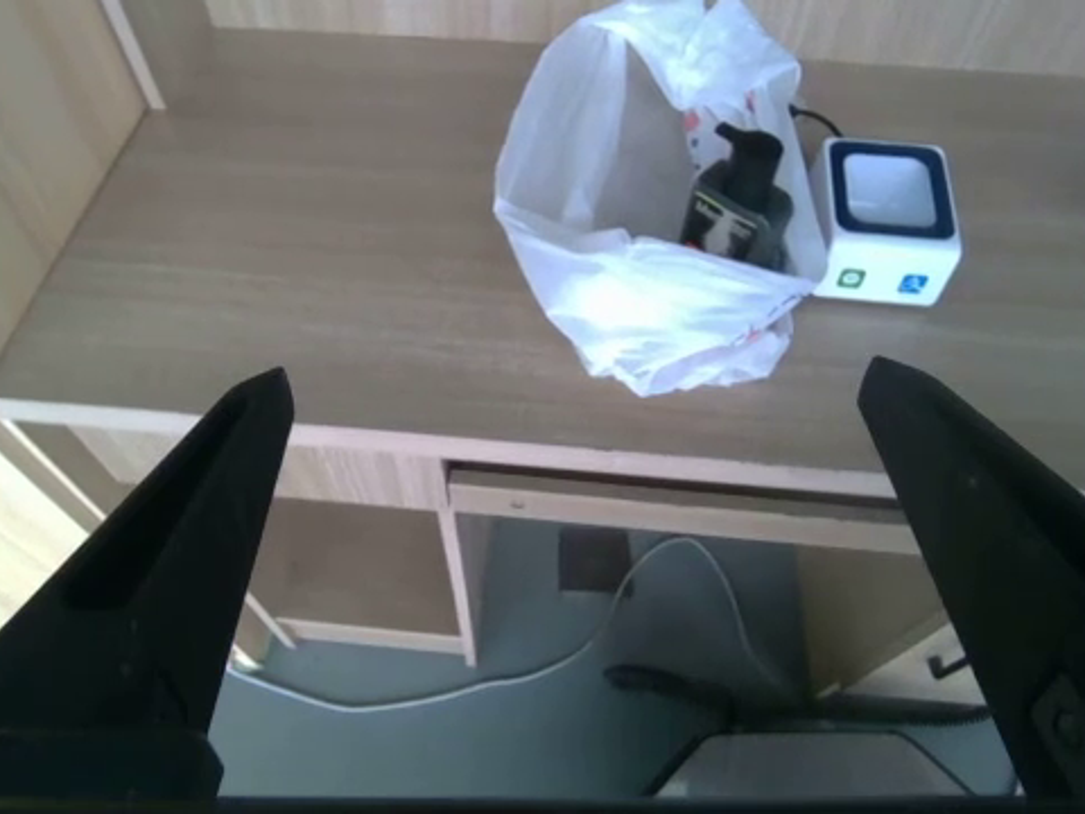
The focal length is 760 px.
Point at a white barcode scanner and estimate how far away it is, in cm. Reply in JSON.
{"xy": [882, 193], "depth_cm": 53.6}
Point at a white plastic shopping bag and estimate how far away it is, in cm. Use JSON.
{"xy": [629, 295], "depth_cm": 44.1}
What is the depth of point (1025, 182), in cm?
63.6
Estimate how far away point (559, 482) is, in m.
0.576
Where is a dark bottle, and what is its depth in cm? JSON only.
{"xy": [740, 195], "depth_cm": 46.9}
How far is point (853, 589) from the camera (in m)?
0.949
